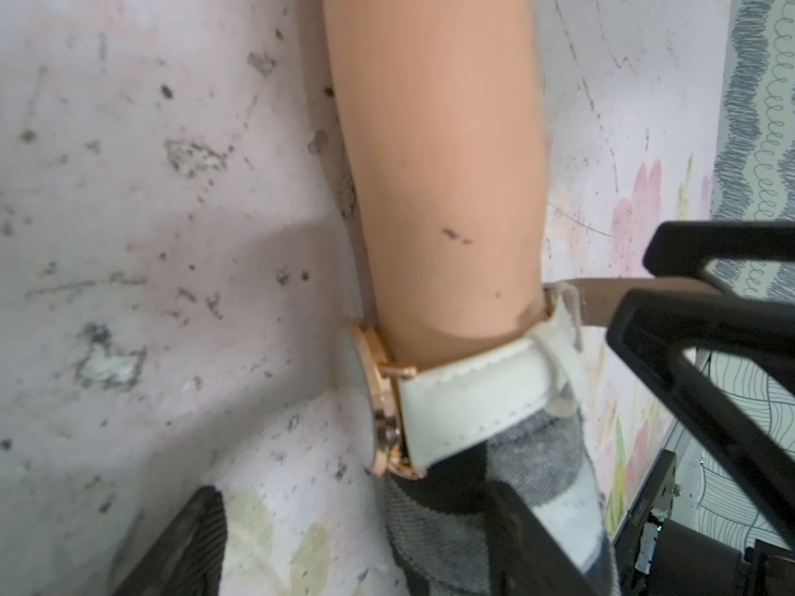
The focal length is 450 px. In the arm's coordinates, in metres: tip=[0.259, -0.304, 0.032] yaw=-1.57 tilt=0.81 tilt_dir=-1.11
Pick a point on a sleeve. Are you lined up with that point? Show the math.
Sleeve: at (443, 533)
Where the gripper would land if it went straight down: (295, 469)
Gap right in the image: about 0.018 m
Gap up in the image: about -0.008 m
Image right, in the arm's axes = (cos(yaw), sin(yaw)) = (cos(-1.57), sin(-1.57)) = (0.001, -1.000)
Image up, in the arm's axes = (-sin(yaw), cos(yaw)) = (1.000, 0.001)
Move = gap right * image right + gap up * image up = 0.018 * (0.001, -1.000) + (-0.008) * (1.000, 0.001) = (-0.008, -0.018) m
Goal = tip + move = (0.259, -0.304) + (-0.008, -0.018) = (0.251, -0.322) m
Distance to move = sqrt((-0.008)^2 + (-0.018)^2) = 0.01970 m
Lined up (within 0.02 m)? 0.01970 < 0.02, so yes
